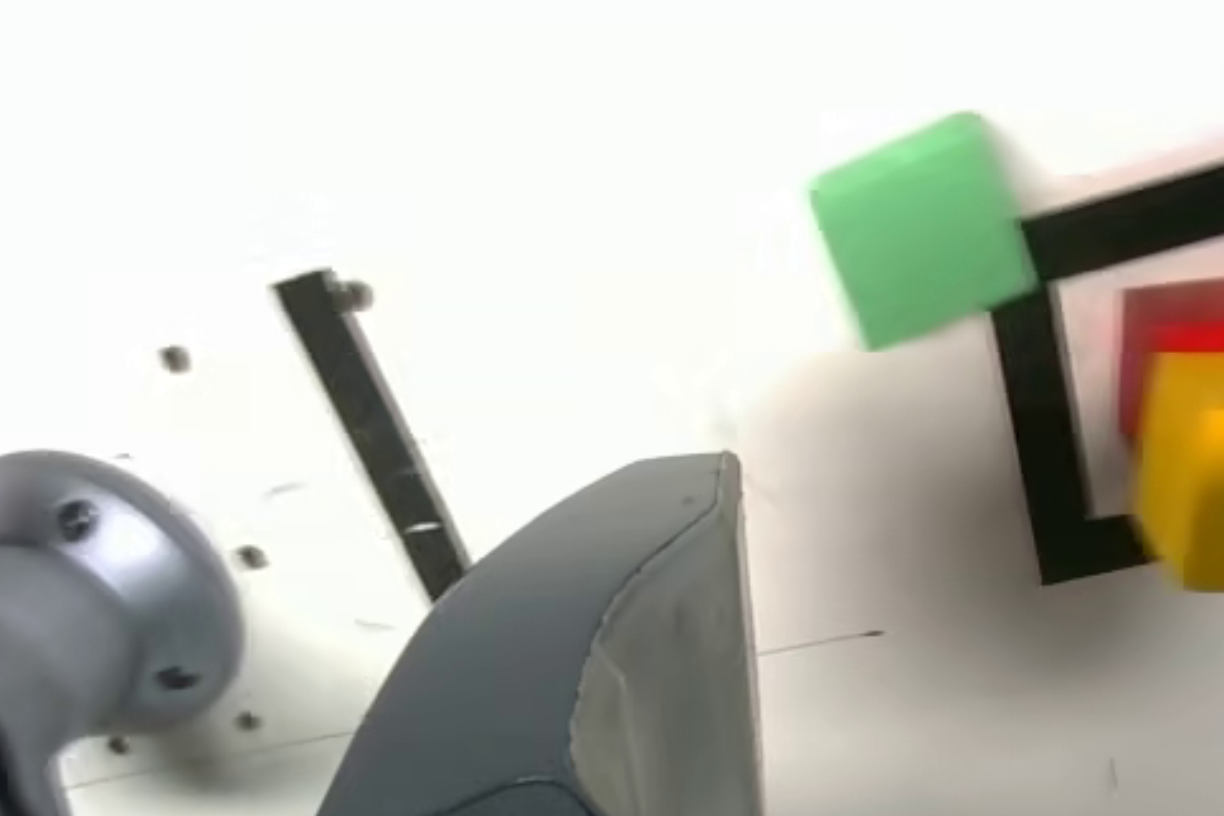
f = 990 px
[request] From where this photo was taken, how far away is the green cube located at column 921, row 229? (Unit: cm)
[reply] ~21.6 centimeters.
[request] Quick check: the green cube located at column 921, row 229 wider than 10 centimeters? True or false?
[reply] False.
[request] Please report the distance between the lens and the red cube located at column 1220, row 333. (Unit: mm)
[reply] ~219 millimeters.
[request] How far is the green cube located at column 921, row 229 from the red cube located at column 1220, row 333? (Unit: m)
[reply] ~0.071 meters.
